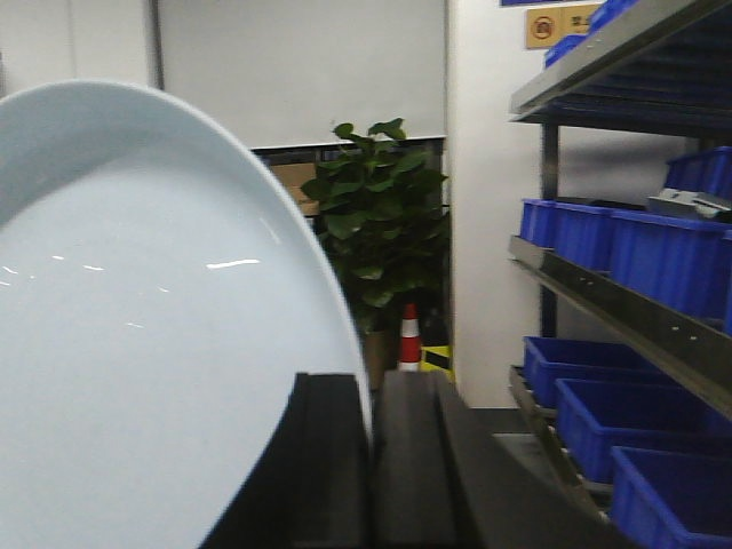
1. what depth is the spot at <410, 373> at
Report lengths in m.
about 0.11 metres
2. The spot at <604, 466> vs the spot at <512, 307>: is the first one nearer the camera? (Y/N)
Y
3. What's the camera depth reading for the spot at <634, 424>? Report lengths in m.
about 1.66 metres
4. Find the distance between the spot at <297, 332> and the camera. Report lengths in m.
about 0.16 metres
5. How much distance separates the camera from the spot at <57, 100>? Report lengths in m.
about 0.17 metres
